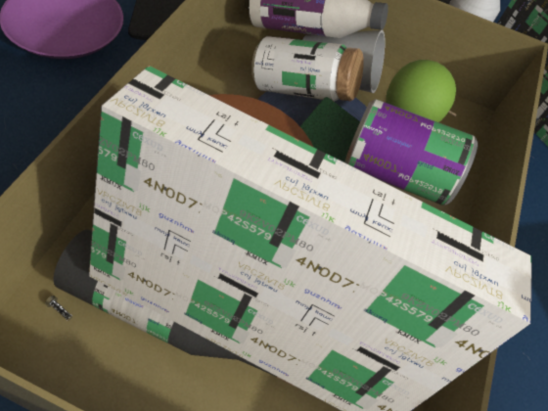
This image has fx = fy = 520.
the bowl at (61, 19) depth (from camera)	69.2 cm
depth to the bolt at (58, 307)	47.3 cm
farther target (pixel (163, 246), pixel (278, 31))	Pixel (278, 31)
pixel (313, 342) distance from lens	37.4 cm
the box at (294, 253) depth (from camera)	32.1 cm
